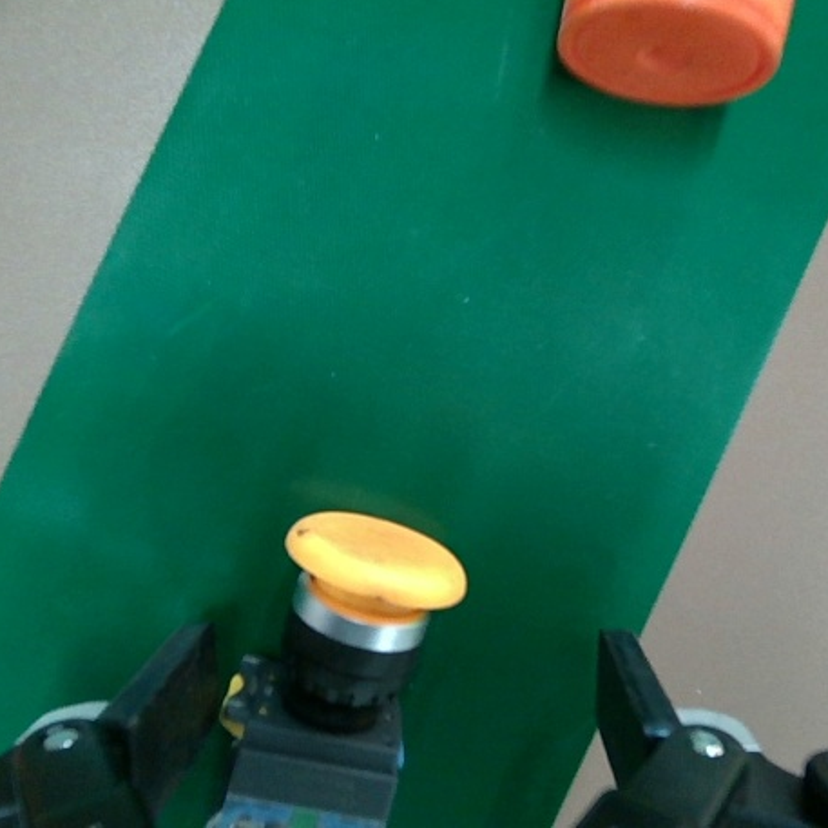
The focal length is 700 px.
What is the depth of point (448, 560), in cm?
14.9
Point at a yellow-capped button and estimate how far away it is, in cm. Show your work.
Position in the image: (372, 566)
Opposite edges: (286, 538), (463, 597)
Size in pixels = sqrt((463 - 286)^2 + (597 - 538)^2) = 187 px
Actual size ≈ 3.8 cm
Distance = focal length * actual size / size in pixels = 700 * 3.8 / 187 = 14.2 cm
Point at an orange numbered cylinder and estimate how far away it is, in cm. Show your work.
Position in the image: (669, 31)
Opposite edges: (560, 32), (787, 32)
Size in pixels = 787 - 560 = 227 px
Actual size ≈ 4.5 cm
Distance = focal length * actual size / size in pixels = 700 * 4.5 / 227 = 13.9 cm
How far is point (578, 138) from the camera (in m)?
0.162
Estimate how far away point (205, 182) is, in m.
0.148
